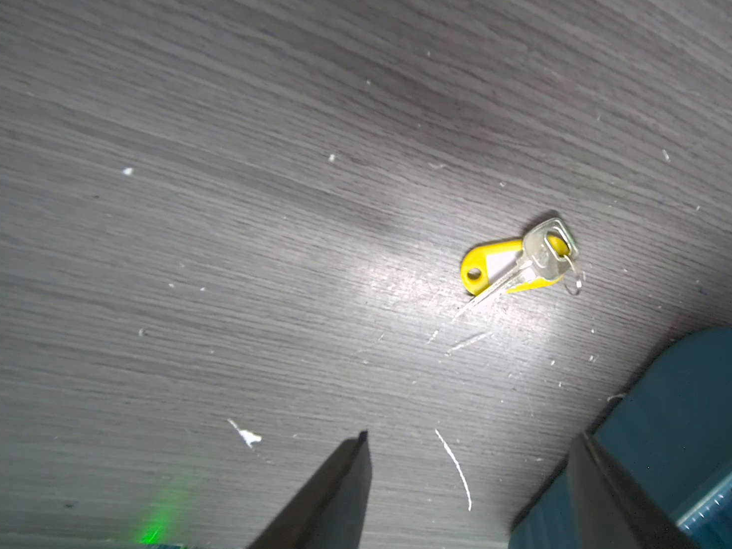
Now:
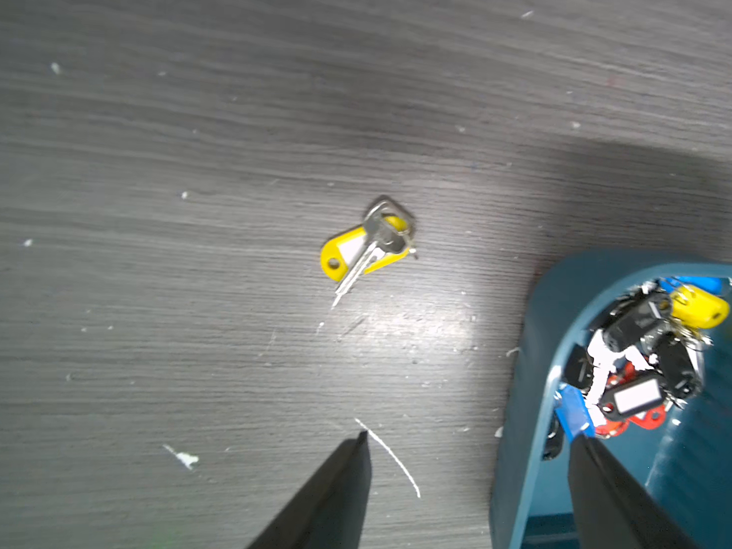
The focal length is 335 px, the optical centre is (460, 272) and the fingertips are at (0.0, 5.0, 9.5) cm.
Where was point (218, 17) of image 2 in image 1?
out of view
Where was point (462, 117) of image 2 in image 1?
[672, 142]
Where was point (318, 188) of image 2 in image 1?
[486, 186]
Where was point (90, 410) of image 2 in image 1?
[157, 371]
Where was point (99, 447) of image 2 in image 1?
[158, 409]
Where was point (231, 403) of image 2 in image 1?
[313, 392]
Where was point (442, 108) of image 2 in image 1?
[656, 127]
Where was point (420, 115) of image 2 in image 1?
[630, 129]
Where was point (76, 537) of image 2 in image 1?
[111, 489]
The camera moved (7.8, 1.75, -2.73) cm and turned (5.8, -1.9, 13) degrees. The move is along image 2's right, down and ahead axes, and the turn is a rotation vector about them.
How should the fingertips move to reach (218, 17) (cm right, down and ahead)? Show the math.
In image 1: out of view, so can't triangulate
Estimated depth ≈ 13.6 cm
Right of the camera ≈ -9.9 cm
Down from the camera ≈ -9.7 cm
From the fingertips = (right, down, depth) − fingertips = (-9.9, -9.7, 13.6) − (0.0, 5.0, 9.5) = (-9.9, -14.7, 4.1) cm
Between the fingers? no
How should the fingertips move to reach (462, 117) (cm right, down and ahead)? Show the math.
In image 1: (672, 142)
Lens distortion: small
With the camera's turn undone = (672, 142) rotated by (-5.8, 1.9, -13) degrees = (648, 133)
Parallax in x = 648 − 462 = 186 px
Pixels from centre = 648 − 460 = 188 px
Depth = (focal length × move right − pixels from centre × move ahead) ÷ parallax = (335 × 7.8 − 188 × (-2.73)) ÷ 186 = (2613 − (-513.24)) ÷ 186 = 3126.24 ÷ 186 = 16.8 cm
Right of the camera ≈ 0.1 cm
Down from the camera ≈ -7.3 cm
From the fingertips = (right, down, depth) − fingertips = (0.1, -7.3, 16.8) − (0.0, 5.0, 9.5) = (0.1, -12.3, 7.3) cm
Between the fingers? no
